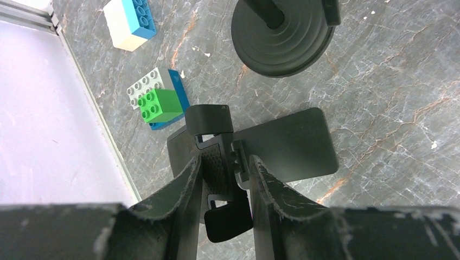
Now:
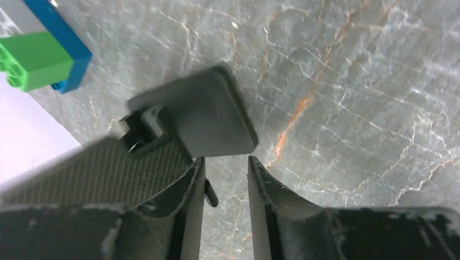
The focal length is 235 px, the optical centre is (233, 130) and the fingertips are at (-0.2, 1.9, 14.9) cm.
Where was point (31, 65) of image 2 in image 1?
[165, 108]
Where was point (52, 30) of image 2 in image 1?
[177, 91]
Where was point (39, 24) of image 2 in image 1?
[172, 85]
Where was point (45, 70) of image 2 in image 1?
[169, 113]
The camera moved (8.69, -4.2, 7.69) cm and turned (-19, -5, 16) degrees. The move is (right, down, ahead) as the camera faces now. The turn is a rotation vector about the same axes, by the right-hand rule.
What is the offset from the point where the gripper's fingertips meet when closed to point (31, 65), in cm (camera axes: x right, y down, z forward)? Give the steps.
Same point in image 1: (165, 108)
Lens distortion: small
With the camera's turn undone = (165, 108) rotated by (19, 5, -16) degrees = (168, 45)
Parallax in x = 168 - 31 = 137 px
Pixels from centre = 168 - 233 = -65 px
Depth = (focal length * move right - pixels from centre * move ahead) / parallax = (235 * 8.69 - (-65) * 7.69) / 137 = (2042.15 - (-499.85)) / 137 = 2542 / 137 = 18.6 cm
Right of the camera: about -16.2 cm
Down from the camera: about -5.2 cm
From the fingertips = (right, down, depth) - fingertips = (-16.2, -5.2, 18.6) - (-0.2, 1.9, 14.9) = (-16.0, -7.1, 3.7) cm
Is that point where the fingertips would close? no
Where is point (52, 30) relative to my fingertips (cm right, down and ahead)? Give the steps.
Same point in image 1: (177, 91)
Lens distortion: small
With the camera's turn undone = (177, 91) rotated by (19, 5, -16) degrees = (173, 22)
Parallax in x = 173 - 52 = 121 px
Pixels from centre = 173 - 233 = -60 px
Depth = (focal length * move right - pixels from centre * move ahead) / parallax = (235 * 8.69 - (-60) * 7.69) / 121 = (2042.15 - (-461.4)) / 121 = 2503.55 / 121 = 20.7 cm
Right of the camera: about -16.1 cm
Down from the camera: about -9.0 cm
From the fingertips = (right, down, depth) - fingertips = (-16.1, -9.0, 20.7) - (-0.2, 1.9, 14.9) = (-15.9, -10.9, 5.8) cm
Is that point where the fingertips would close? no
